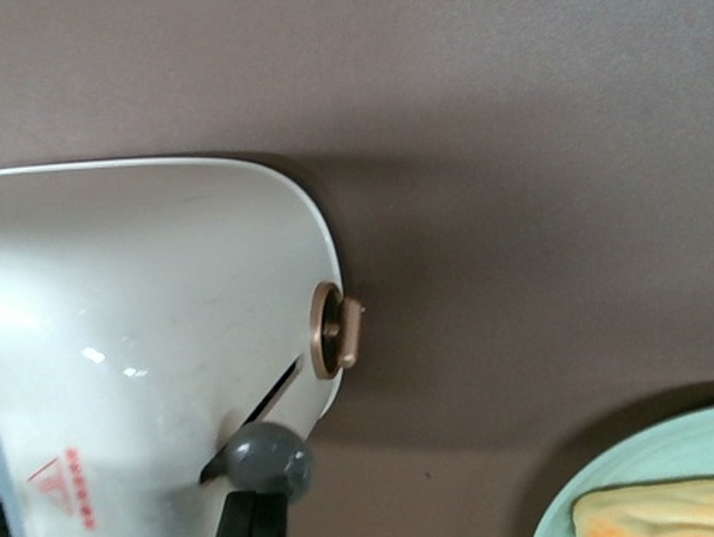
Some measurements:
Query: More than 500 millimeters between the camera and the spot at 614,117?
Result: Nope
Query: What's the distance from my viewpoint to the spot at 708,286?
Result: Around 260 millimeters
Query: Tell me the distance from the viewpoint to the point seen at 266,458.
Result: Around 154 millimeters
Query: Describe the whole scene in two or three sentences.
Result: A glossy white appliance with a copper-coloured knob and a dark slot sits on a plain grey-brown surface. A grey rounded tip on a black mount reaches in from the bottom edge in front of it. At the lower right, part of a light green plate holds a pale yellow, bread-like food.
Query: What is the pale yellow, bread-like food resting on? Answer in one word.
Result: Plate
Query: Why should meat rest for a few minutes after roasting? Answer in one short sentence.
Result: Resting helps the meat keep more of its juices when it is cut.
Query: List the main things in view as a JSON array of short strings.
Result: ["white appliance with a slot and a copper-coloured knob", "light green plate", "slice of bread or similar food", "grey-brown surface", "grey rounded gripper tip with a black mount"]
